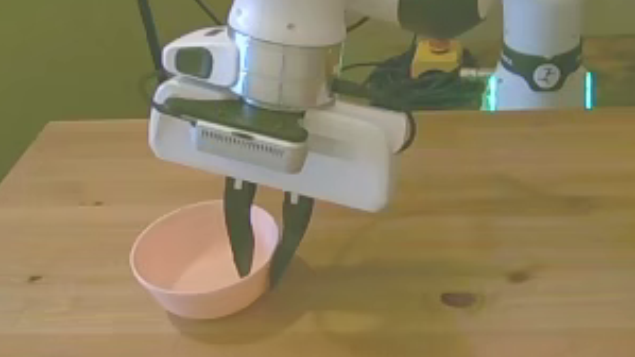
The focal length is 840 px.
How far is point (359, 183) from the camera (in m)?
0.65
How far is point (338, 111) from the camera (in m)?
0.63
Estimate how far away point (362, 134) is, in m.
0.63
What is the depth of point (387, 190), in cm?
64.7
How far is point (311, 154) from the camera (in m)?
0.65
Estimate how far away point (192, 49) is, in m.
0.62
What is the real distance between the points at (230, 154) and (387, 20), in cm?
16.2
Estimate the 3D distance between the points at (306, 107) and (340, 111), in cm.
2.6
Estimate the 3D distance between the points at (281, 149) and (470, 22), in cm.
17.6
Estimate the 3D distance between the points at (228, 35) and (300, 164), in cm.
11.2
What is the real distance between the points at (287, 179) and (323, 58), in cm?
10.5
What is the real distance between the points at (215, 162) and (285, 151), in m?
0.06
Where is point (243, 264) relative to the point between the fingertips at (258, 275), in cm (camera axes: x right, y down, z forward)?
-1.2, -0.9, -0.4
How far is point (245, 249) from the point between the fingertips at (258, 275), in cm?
2.6
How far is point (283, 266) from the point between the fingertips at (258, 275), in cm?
3.4
